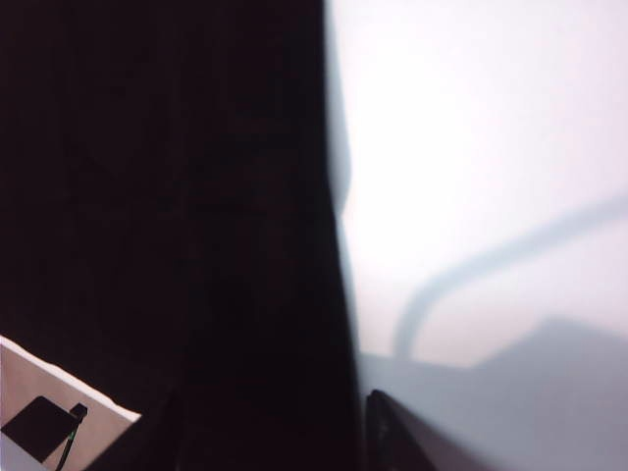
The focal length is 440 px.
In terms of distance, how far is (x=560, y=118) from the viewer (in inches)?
2.71

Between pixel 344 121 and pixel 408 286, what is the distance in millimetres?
36

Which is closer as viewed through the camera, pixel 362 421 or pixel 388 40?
pixel 388 40

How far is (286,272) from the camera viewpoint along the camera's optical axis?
4.18 inches

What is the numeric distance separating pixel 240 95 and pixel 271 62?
1.1 cm

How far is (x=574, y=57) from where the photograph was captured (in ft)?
0.216

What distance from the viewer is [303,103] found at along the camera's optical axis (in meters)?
0.094

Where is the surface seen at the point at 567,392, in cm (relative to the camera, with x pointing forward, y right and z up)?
(8.0, 4.5, -2.8)

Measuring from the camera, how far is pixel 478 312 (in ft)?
0.280

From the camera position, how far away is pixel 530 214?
0.247ft

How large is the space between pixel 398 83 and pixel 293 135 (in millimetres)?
26

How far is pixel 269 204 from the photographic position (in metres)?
0.104

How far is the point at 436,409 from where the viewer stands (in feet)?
0.317

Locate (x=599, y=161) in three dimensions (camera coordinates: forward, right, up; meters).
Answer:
(0.068, 0.042, 0.011)

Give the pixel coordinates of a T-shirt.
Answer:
(167, 197)

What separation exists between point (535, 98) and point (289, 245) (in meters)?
0.058

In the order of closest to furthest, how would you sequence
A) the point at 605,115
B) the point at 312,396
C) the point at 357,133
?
the point at 605,115
the point at 357,133
the point at 312,396

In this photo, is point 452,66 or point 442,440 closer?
point 452,66
